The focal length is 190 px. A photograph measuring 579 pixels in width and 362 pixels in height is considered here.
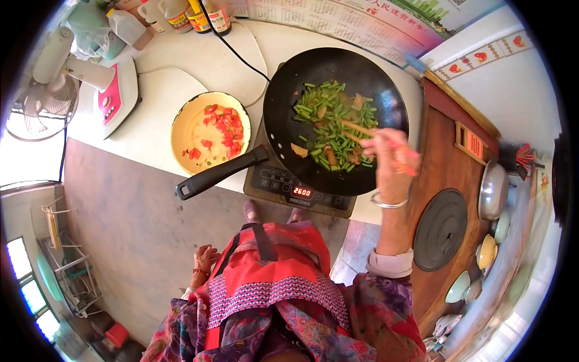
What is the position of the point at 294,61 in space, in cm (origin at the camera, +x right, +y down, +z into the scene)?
(2.0, -25.5, 33.6)

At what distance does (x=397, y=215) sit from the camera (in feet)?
0.800

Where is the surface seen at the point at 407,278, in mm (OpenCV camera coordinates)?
(225, 179, 250)

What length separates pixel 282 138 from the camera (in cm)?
37.4

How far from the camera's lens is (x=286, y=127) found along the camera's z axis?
0.385 metres

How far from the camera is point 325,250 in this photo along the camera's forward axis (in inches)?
21.52

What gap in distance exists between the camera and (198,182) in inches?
11.50

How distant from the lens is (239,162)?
317mm

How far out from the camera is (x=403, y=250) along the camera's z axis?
254mm

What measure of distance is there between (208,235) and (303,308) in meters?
1.144

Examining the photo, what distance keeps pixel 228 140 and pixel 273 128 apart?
17.2cm

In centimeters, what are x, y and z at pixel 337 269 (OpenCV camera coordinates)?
(35.4, 60.0, 111.2)

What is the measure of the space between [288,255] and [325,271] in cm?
10.7

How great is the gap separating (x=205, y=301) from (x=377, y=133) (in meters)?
0.359

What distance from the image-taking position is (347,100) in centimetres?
40.2

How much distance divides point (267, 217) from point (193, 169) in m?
0.769

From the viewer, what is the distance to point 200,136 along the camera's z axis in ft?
1.537
